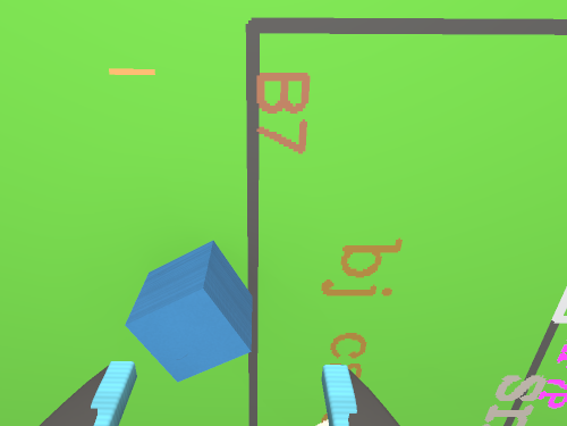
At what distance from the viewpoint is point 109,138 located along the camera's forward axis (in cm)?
10.9

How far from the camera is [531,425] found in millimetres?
177

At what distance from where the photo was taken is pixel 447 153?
11.9 cm

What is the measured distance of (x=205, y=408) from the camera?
6.36 inches

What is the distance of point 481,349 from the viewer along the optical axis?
155 millimetres

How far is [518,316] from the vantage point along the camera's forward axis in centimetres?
14.9

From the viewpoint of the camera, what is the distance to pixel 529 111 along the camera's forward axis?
0.115 m

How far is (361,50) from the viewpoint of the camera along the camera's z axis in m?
0.104

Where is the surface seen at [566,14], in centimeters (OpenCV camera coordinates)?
(7.4, -5.2, 10.4)

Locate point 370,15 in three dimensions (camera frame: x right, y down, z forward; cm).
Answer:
(2.2, -5.2, 10.1)

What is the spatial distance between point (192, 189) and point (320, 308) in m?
0.066

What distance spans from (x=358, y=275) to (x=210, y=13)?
0.096m

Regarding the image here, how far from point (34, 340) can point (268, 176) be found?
0.114 m
